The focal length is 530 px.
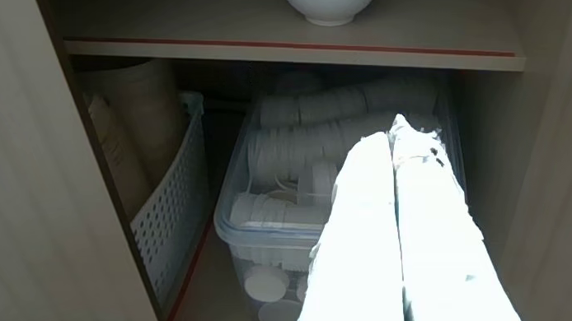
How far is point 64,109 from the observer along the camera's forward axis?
0.49 metres

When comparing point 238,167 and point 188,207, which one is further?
point 188,207

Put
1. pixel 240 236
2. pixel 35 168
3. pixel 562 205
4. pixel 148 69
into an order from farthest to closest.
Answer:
pixel 148 69 > pixel 240 236 > pixel 35 168 > pixel 562 205

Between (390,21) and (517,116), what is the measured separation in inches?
6.89

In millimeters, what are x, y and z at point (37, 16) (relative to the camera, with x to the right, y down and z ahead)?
(-188, -110, 432)

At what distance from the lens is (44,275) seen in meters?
0.65

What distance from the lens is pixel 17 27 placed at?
44.0 cm

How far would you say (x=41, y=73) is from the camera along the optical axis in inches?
18.30

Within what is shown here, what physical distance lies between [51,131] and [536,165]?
0.43 meters

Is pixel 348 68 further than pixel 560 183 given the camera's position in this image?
Yes

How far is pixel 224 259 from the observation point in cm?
88.8

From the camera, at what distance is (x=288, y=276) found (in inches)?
27.16

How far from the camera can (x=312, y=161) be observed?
2.438 feet

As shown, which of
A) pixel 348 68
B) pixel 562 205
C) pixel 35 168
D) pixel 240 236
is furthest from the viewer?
pixel 348 68

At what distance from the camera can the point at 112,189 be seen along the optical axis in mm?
553

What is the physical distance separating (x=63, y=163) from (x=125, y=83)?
0.790 ft

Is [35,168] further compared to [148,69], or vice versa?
[148,69]

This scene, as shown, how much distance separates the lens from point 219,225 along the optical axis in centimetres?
64.1

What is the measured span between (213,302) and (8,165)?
1.230 feet

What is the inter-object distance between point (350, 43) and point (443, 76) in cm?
39.1

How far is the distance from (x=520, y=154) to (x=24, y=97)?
44.9 centimetres

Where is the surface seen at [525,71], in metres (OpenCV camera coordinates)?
(0.230, -0.086, 0.490)

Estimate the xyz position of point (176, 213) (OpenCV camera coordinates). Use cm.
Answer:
(-16.0, 8.0, 81.4)
